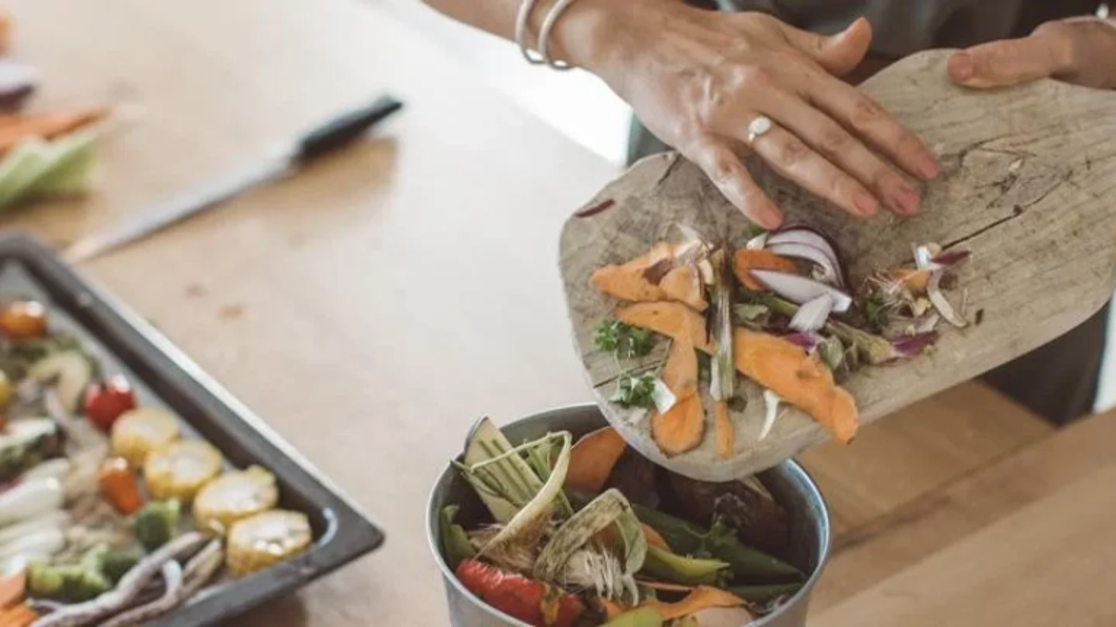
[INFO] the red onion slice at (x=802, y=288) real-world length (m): 0.06
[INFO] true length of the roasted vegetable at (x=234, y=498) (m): 0.05
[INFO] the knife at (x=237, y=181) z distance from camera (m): 1.86
